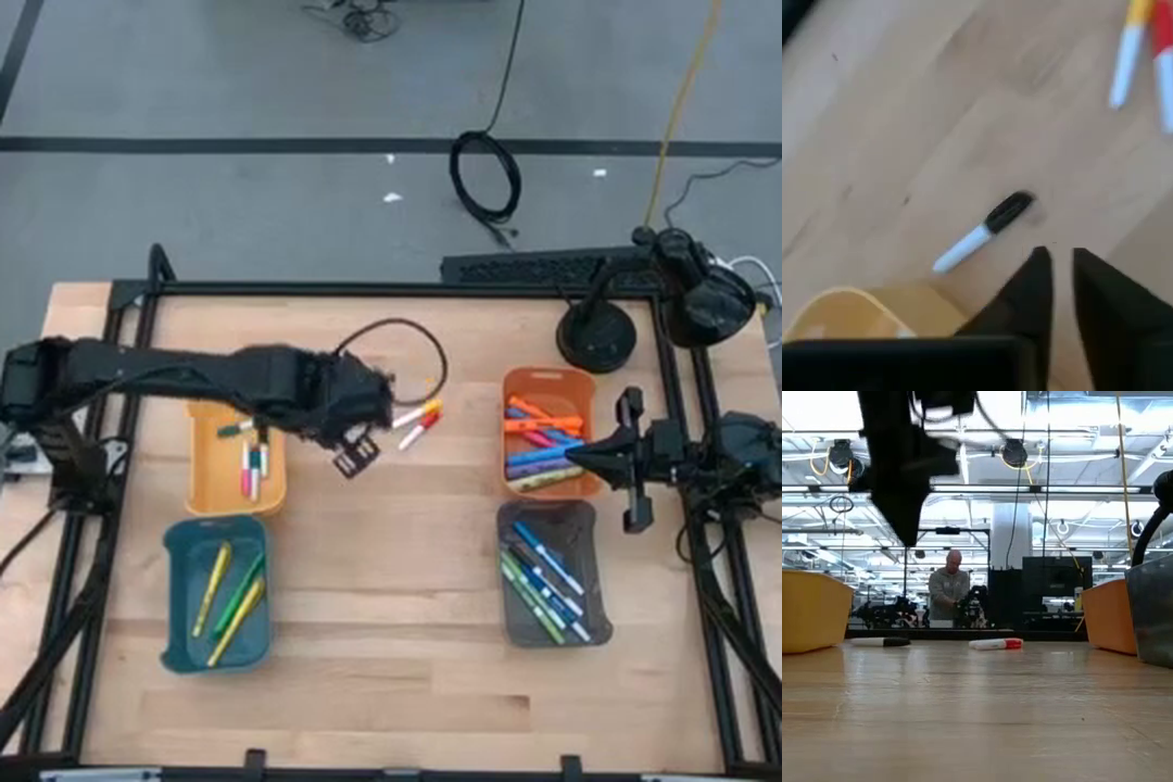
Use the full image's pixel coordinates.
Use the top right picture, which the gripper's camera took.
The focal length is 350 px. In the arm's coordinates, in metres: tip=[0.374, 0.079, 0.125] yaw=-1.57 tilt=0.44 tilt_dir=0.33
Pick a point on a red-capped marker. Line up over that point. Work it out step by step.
Red-capped marker: pixel (1168, 60)
Where the gripper would land: (1070, 240)
Error right in the picture ≈ 0.065 m
Error up in the picture ≈ 0.117 m
Picture right, in the arm's axes = (cos(yaw), sin(yaw)) = (cos(-1.57), sin(-1.57)) = (0.001, -1.000)
Picture up, in the arm's axes = (-sin(yaw), cos(yaw)) = (1.000, 0.001)
Move = error right · picture right + error up · picture up = 0.065 · (0.001, -1.000) + 0.117 · (1.000, 0.001) = (0.117, -0.065) m
New position = tip + move = (0.374, 0.079) + (0.117, -0.065) = (0.491, 0.014) m
Distance to move = √(0.117² + (-0.065)²) = 0.134 m
Lined up to begin with (within 0.02 m)? 0.134 ≥ 0.02, so no
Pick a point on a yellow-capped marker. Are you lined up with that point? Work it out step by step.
Yellow-capped marker: pixel (1128, 51)
Where the gripper would land: (1070, 240)
Error right in the picture ≈ 0.040 m
Error up in the picture ≈ 0.125 m
Picture right, in the arm's axes = (cos(yaw), sin(yaw)) = (cos(-1.57), sin(-1.57)) = (0.001, -1.000)
Picture up, in the arm's axes = (-sin(yaw), cos(yaw)) = (1.000, 0.001)
Move = error right · picture right + error up · picture up = 0.040 · (0.001, -1.000) + 0.125 · (1.000, 0.001) = (0.125, -0.040) m
New position = tip + move = (0.374, 0.079) + (0.125, -0.040) = (0.499, 0.039) m
Distance to move = √(0.125² + (-0.040)²) = 0.131 m
Lined up (within 0.02 m)? 0.131 ≥ 0.02, so no
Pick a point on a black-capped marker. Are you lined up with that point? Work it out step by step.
Black-capped marker: pixel (982, 229)
Where the gripper would land: (1070, 240)
Error right in the picture ≈ -0.060 m
Error up in the picture ≈ 0.007 m
Picture right, in the arm's axes = (cos(yaw), sin(yaw)) = (cos(-1.57), sin(-1.57)) = (0.001, -1.000)
Picture up, in the arm's axes = (-sin(yaw), cos(yaw)) = (1.000, 0.001)
Move = error right · picture right + error up · picture up = -0.060 · (0.001, -1.000) + 0.007 · (1.000, 0.001) = (0.007, 0.060) m
New position = tip + move = (0.374, 0.079) + (0.007, 0.060) = (0.381, 0.139) m
Distance to move = √(0.007² + 0.060²) = 0.060 m
Lined up (within 0.02 m)? 0.060 ≥ 0.02, so no
